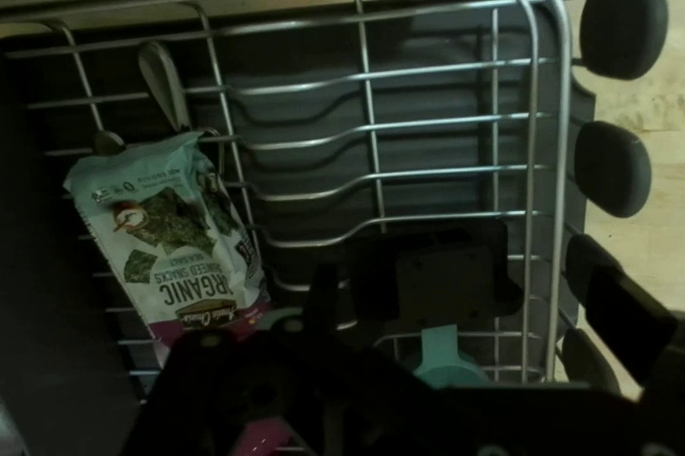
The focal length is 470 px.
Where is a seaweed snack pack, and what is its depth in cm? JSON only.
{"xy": [174, 246], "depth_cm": 27.9}
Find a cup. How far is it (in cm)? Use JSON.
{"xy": [450, 371], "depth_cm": 27.4}
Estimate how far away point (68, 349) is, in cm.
31.2
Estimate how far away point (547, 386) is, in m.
0.097
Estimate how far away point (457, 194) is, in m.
0.313
